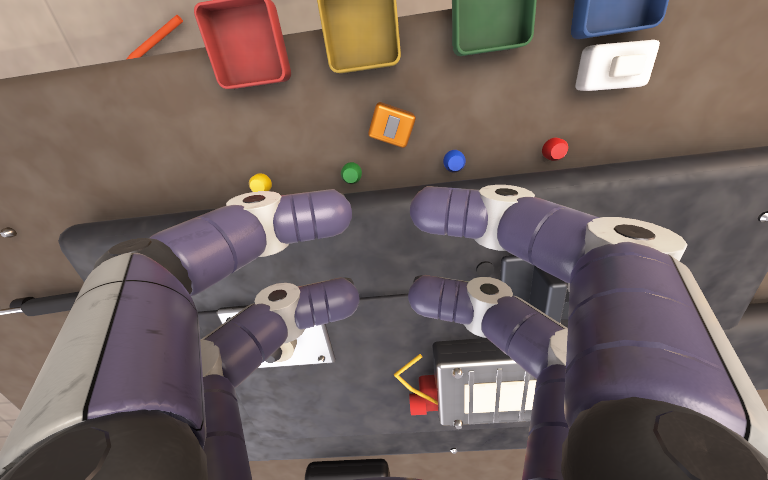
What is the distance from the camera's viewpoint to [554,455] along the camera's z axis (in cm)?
9.8

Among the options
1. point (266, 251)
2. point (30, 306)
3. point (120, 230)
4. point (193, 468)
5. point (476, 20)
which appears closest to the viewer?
point (193, 468)

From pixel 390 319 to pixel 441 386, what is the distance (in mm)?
127

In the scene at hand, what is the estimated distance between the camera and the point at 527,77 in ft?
1.182

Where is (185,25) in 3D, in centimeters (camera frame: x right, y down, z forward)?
(-65.3, -70.6, 99.1)

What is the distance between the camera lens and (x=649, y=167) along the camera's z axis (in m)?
0.361

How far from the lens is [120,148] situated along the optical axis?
409mm

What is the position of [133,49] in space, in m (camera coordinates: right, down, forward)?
(-0.853, -0.649, 1.025)

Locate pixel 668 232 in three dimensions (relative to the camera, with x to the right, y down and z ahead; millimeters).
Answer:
(99, -3, 104)

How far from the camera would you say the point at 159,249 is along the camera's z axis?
4.21 inches

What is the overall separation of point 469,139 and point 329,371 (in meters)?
0.427

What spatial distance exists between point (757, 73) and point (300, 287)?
565mm

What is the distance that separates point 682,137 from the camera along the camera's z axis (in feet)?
1.274

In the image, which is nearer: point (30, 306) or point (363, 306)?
point (363, 306)

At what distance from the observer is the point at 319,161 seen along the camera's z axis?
16.23 inches

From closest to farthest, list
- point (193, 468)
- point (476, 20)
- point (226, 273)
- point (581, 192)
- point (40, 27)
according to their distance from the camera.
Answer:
point (193, 468)
point (226, 273)
point (476, 20)
point (581, 192)
point (40, 27)

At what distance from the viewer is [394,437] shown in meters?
0.615

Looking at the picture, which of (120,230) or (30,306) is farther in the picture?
(30,306)

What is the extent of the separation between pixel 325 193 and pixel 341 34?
28.0 centimetres

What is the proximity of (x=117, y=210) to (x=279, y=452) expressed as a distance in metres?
0.568

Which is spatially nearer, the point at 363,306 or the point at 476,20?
the point at 476,20

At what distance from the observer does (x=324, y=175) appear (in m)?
0.421
